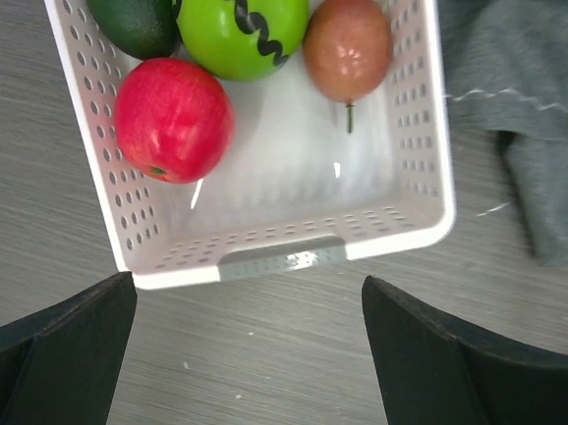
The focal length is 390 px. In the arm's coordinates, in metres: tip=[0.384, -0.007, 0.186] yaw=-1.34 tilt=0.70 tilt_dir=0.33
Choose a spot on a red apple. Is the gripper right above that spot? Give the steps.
Red apple: at (173, 113)
Going straight down, the gripper lands at: (267, 219)
Error right in the picture ≈ -0.053 m
Error up in the picture ≈ 0.073 m
Picture right, in the arm's axes = (cos(yaw), sin(yaw)) = (cos(-1.34), sin(-1.34)) = (0.229, -0.973)
Picture up, in the arm's axes = (-sin(yaw), cos(yaw)) = (0.973, 0.229)
Move = error right × picture right + error up × picture up = -0.053 × (0.229, -0.973) + 0.073 × (0.973, 0.229) = (0.059, 0.068) m
New position = tip + move = (0.384, -0.007) + (0.059, 0.068) = (0.443, 0.061) m
Length of the move = √(0.059² + 0.068²) = 0.090 m
Lined up (within 0.02 m)? 0.090 ≥ 0.02, so no
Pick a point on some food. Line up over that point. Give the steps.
Food: at (348, 43)
Going straight down, the gripper lands at: (267, 219)
Error right in the picture ≈ 0.050 m
Error up in the picture ≈ 0.117 m
Picture right, in the arm's axes = (cos(yaw), sin(yaw)) = (cos(-1.34), sin(-1.34)) = (0.229, -0.973)
Picture up, in the arm's axes = (-sin(yaw), cos(yaw)) = (0.973, 0.229)
Move = error right × picture right + error up × picture up = 0.050 × (0.229, -0.973) + 0.117 × (0.973, 0.229) = (0.125, -0.022) m
New position = tip + move = (0.384, -0.007) + (0.125, -0.022) = (0.509, -0.029) m
Length of the move = √(0.125² + (-0.022)²) = 0.127 m
Lined up already (within 0.02 m)? 0.127 ≥ 0.02, so no
